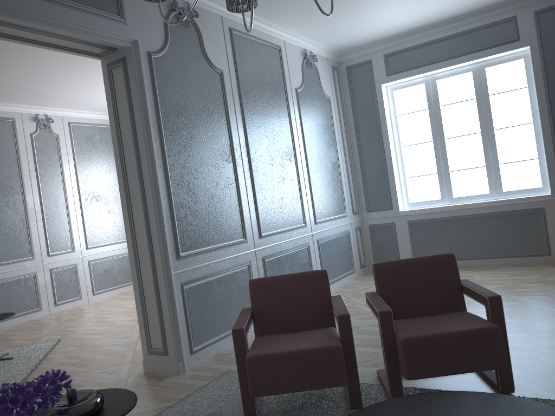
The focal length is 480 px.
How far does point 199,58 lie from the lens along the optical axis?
12.3 feet

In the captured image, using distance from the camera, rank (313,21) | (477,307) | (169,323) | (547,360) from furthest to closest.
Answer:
(313,21), (477,307), (169,323), (547,360)

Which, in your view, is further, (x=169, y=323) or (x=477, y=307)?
(x=477, y=307)

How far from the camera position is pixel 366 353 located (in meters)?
3.05

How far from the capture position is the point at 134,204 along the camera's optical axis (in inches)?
129

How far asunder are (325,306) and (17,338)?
13.0 ft

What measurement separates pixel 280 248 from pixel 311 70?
2169mm

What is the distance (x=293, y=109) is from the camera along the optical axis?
4908 millimetres

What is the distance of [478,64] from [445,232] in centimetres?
192

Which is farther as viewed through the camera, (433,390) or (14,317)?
(14,317)

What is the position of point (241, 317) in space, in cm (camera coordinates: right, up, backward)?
(-19, -62, -252)

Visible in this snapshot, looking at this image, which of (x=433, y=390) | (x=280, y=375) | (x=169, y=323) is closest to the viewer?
(x=280, y=375)

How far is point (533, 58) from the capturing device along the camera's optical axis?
493 cm

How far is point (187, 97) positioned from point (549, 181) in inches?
153

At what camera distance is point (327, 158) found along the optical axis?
5439mm

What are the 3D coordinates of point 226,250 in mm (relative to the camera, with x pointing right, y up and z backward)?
(-397, -395, -3729)

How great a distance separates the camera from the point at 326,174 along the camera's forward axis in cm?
536

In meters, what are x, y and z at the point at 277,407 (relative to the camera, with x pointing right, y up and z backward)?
(0.00, -1.05, -2.42)

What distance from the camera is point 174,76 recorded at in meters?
3.48

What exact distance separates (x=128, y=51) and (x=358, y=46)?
3.36 m

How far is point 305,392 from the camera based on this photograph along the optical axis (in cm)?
256

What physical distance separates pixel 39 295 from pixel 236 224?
3.71m

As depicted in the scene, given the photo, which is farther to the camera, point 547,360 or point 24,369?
point 24,369
